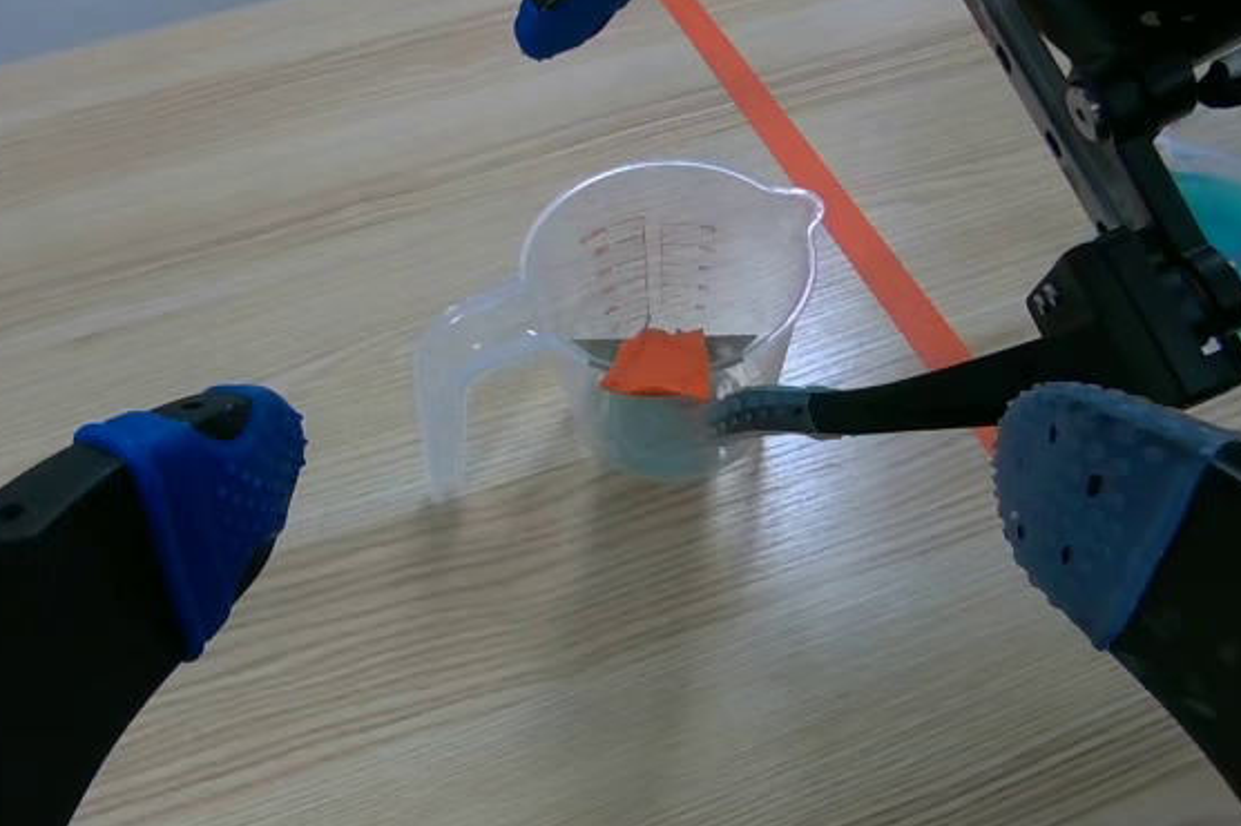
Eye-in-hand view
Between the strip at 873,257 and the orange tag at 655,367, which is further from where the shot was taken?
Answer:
The strip is deeper.
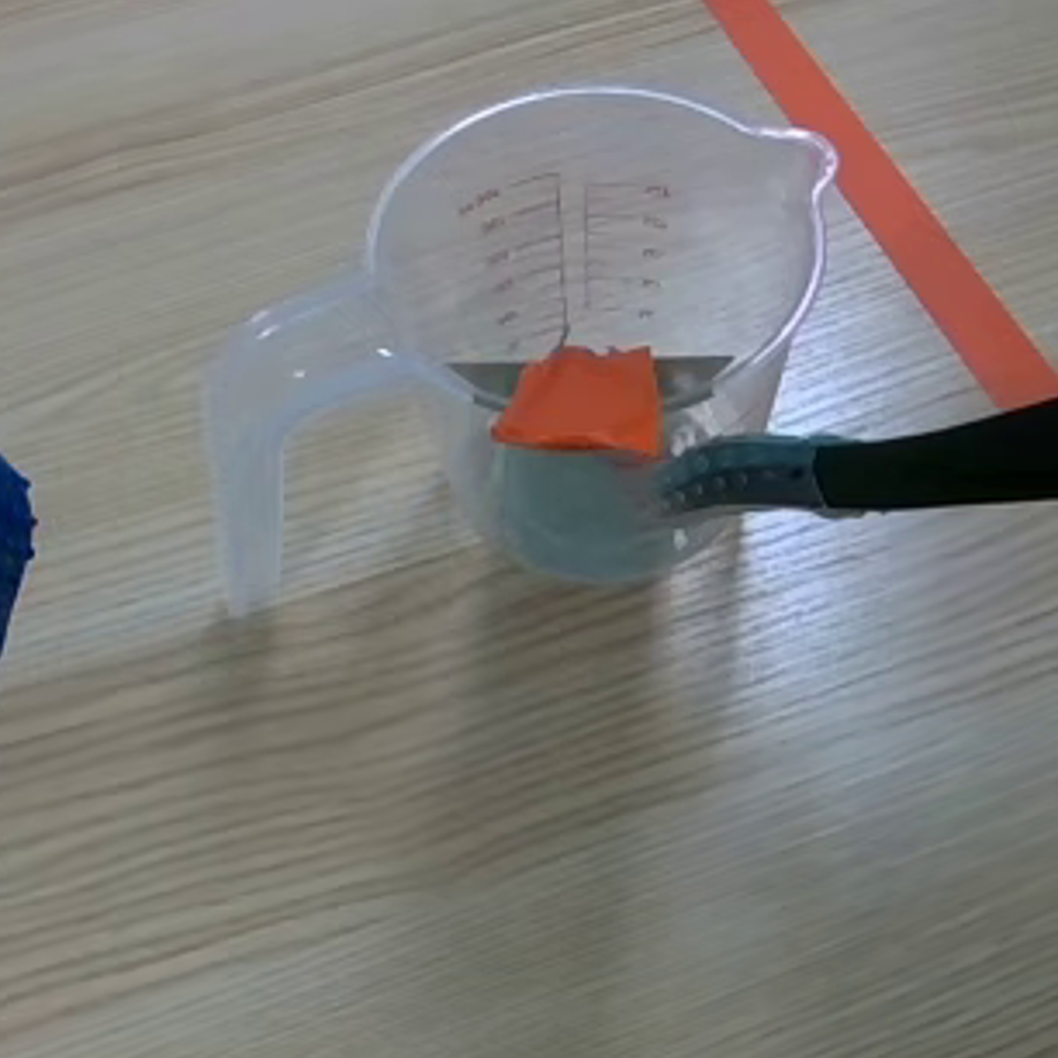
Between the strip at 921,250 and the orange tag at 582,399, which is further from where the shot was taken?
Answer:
The strip is deeper.
